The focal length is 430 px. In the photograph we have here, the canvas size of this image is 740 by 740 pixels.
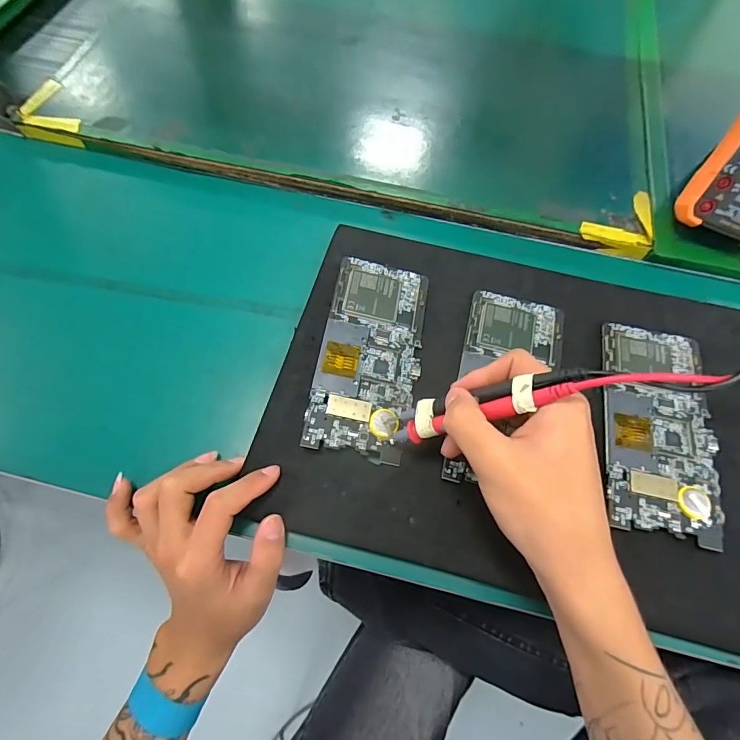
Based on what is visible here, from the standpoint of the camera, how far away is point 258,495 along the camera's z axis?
26.3 centimetres

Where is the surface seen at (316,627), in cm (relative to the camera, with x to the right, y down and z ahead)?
(-12.3, 59.2, 97.5)

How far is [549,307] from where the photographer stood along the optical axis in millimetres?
337

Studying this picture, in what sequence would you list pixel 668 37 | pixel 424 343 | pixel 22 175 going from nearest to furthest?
pixel 424 343
pixel 22 175
pixel 668 37

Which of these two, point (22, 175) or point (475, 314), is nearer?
point (475, 314)

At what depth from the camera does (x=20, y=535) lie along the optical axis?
0.98 meters

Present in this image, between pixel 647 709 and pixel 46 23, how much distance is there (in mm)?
894

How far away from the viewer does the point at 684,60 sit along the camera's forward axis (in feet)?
3.84

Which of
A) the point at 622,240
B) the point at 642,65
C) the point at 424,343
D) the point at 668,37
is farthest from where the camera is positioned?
the point at 668,37

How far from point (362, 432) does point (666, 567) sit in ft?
0.67

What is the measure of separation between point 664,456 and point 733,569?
0.242 feet

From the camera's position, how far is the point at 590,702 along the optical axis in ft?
0.70

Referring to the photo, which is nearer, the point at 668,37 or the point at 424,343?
the point at 424,343

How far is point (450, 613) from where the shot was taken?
38.5 centimetres

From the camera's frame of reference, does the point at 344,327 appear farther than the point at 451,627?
No

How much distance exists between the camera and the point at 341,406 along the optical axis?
0.29 metres

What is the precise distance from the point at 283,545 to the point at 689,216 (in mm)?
411

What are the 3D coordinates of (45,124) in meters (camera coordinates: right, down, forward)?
(-0.315, -0.238, 0.413)

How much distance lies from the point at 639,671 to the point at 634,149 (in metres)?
0.45

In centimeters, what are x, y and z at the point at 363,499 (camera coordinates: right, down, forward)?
(-0.4, 8.4, 27.5)

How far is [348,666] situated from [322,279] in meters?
0.39

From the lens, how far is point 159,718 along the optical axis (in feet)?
0.88

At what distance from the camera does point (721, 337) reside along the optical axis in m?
0.33
